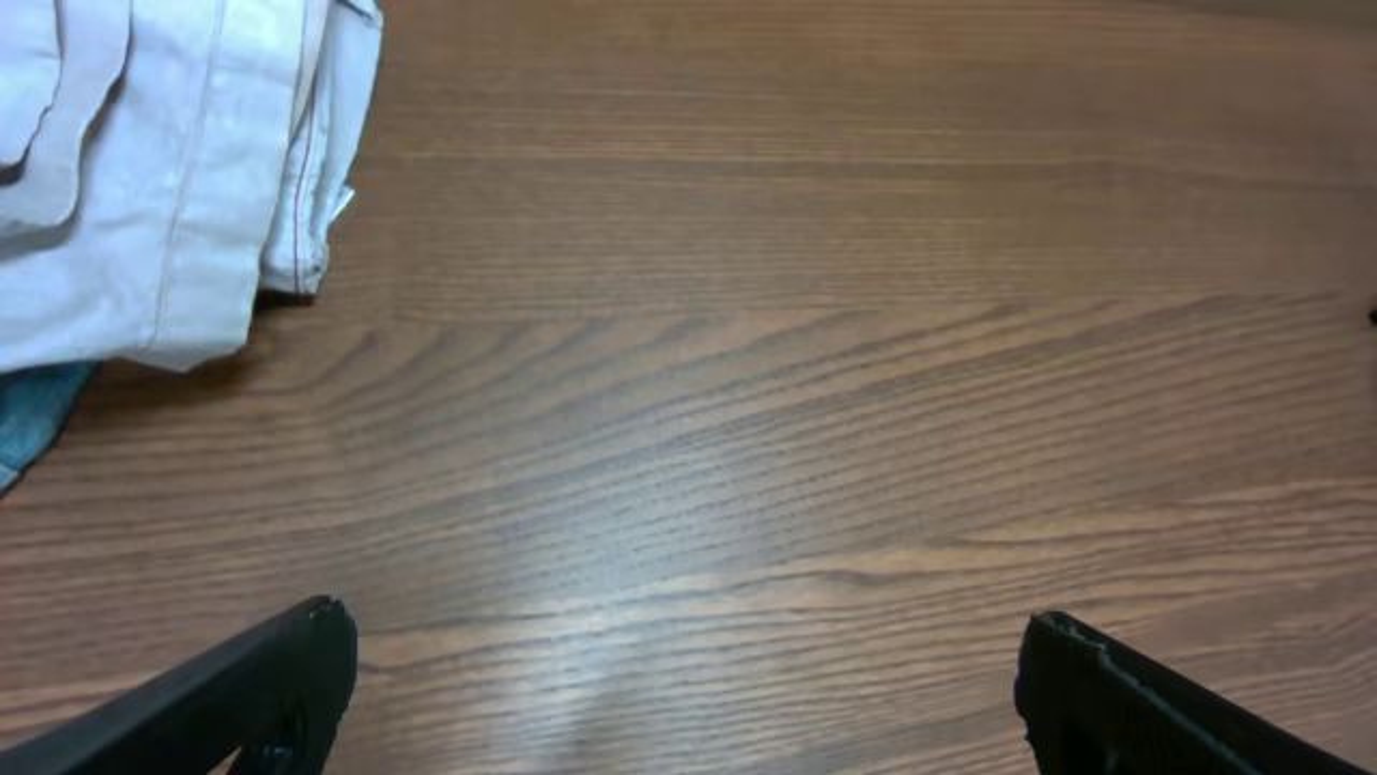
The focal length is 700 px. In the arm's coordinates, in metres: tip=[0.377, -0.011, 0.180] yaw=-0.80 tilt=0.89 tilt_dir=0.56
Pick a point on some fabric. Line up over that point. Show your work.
Fabric: at (39, 390)
Spot straight below the gripper: (562, 668)
Error right in the image ~ -0.188 m
Error up in the image ~ 0.085 m
Image right, in the arm's axes = (cos(yaw), sin(yaw)) = (cos(-0.80), sin(-0.80)) = (0.697, -0.717)
Image up, in the arm's axes = (-sin(yaw), cos(yaw)) = (0.717, 0.697)
Move = error right * image right + error up * image up = -0.188 * (0.697, -0.717) + 0.085 * (0.717, 0.697) = (-0.070, 0.194) m
Target = tip + move = (0.377, -0.011) + (-0.070, 0.194) = (0.307, 0.183) m
Length of the move = sqrt((-0.070)**2 + 0.194**2) = 0.206 m
Lined up before moving (within 0.02 m)? 0.206 >= 0.02, so no
